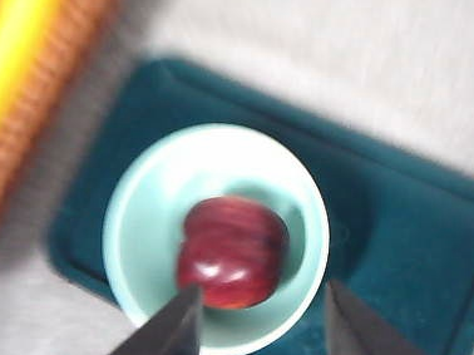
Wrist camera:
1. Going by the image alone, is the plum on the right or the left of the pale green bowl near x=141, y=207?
right
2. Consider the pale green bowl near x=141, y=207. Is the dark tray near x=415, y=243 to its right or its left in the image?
right
